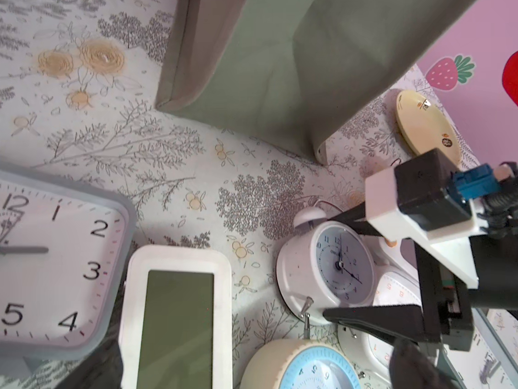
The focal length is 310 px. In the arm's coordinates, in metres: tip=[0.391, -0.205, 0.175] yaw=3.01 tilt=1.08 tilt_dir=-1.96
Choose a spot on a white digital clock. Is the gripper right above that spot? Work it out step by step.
White digital clock: at (173, 343)
Where the gripper would land: (178, 363)
Offset right in the picture: about -0.004 m
Offset up in the picture: about 0.010 m
Picture right, in the arm's axes = (cos(yaw), sin(yaw)) = (cos(3.01), sin(3.01)) = (-0.991, 0.131)
Picture up, in the arm's axes = (-sin(yaw), cos(yaw)) = (-0.131, -0.991)
Move = offset right * picture right + offset up * picture up = -0.004 * (-0.991, 0.131) + 0.010 * (-0.131, -0.991) = (0.003, -0.010) m
Target = tip + move = (0.391, -0.205) + (0.003, -0.010) = (0.394, -0.215) m
Distance to move = sqrt(0.003^2 + (-0.010)^2) = 0.010 m
Lined up (within 0.02 m)? 0.010 < 0.02, so yes
